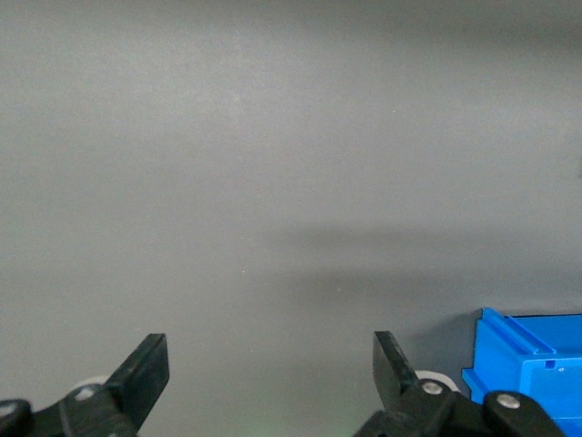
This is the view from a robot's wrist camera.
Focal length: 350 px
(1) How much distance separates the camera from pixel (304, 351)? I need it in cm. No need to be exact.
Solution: About 60 cm.
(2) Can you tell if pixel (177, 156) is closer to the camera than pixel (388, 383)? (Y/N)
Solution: N.
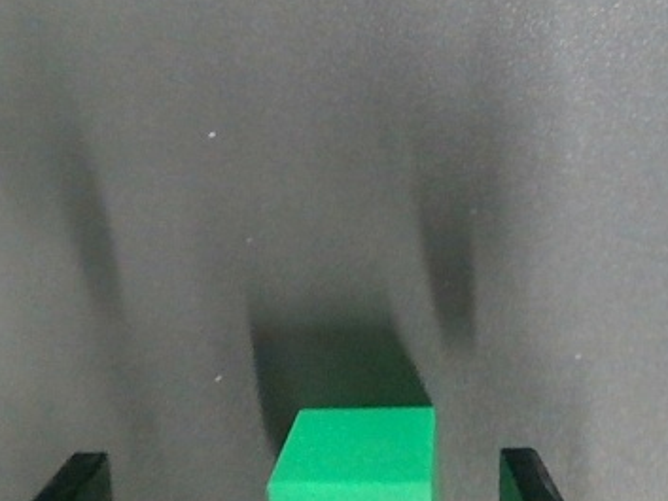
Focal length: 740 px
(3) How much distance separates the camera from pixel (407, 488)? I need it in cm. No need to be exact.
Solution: About 15 cm.
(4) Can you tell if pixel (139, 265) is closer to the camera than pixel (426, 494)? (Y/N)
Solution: N.
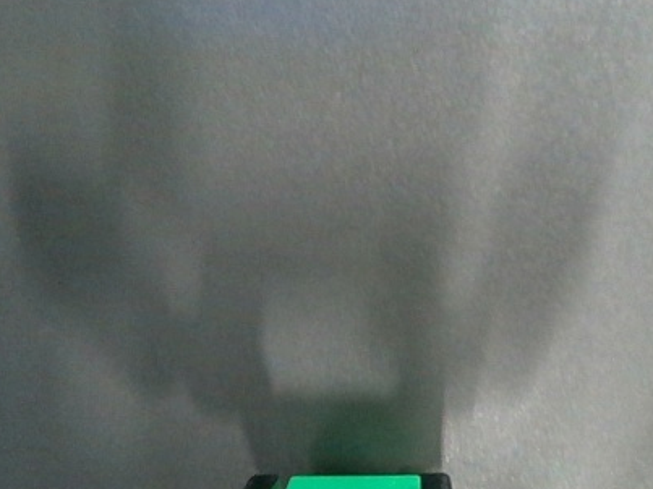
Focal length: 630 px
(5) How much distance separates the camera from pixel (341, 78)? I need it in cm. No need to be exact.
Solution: About 15 cm.
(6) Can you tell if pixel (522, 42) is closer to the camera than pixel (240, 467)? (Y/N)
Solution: Y.
